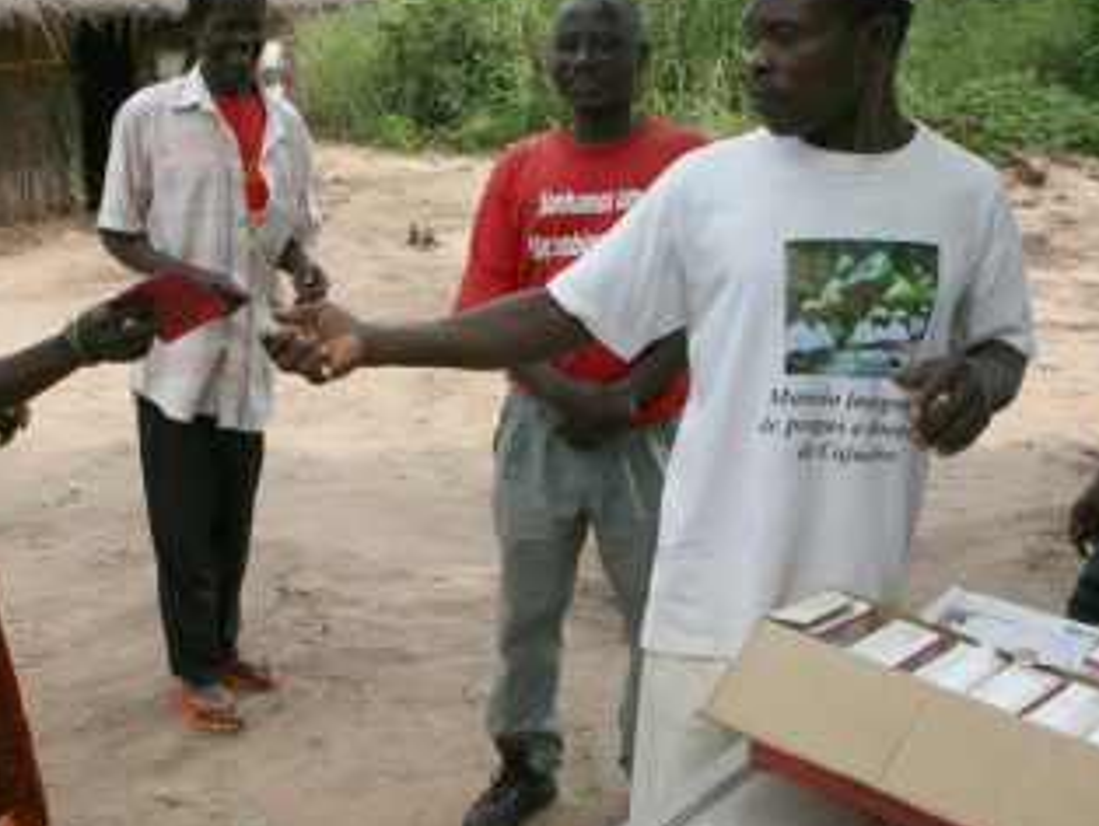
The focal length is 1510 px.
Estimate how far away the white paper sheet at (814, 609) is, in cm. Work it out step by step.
Endpoints: (770, 615), (871, 607)
Real size ≈ 12.3 cm
Size in pixels = √((871 − 770)² + (615 − 607)²) = 101 px
Depth = focal length × real size / size in pixels = 1510 × 12.3 / 101 = 183.9 cm
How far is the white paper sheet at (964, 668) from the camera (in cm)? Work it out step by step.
Endpoints: (915, 675), (1004, 662)
Real size ≈ 10.3 cm
Size in pixels = √((1004 − 915)² + (675 − 662)²) = 90 px
Depth = focal length × real size / size in pixels = 1510 × 10.3 / 90 = 172.8 cm
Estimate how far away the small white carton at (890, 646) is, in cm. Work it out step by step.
Endpoints: (850, 650), (941, 638)
Real size ≈ 10.9 cm
Size in pixels = √((941 − 850)² + (650 − 638)²) = 92 px
Depth = focal length × real size / size in pixels = 1510 × 10.9 / 92 = 178.9 cm
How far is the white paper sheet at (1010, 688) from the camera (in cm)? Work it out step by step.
Endpoints: (968, 693), (1064, 680)
Real size ≈ 10.8 cm
Size in pixels = √((1064 − 968)² + (693 − 680)²) = 97 px
Depth = focal length × real size / size in pixels = 1510 × 10.8 / 97 = 168.1 cm
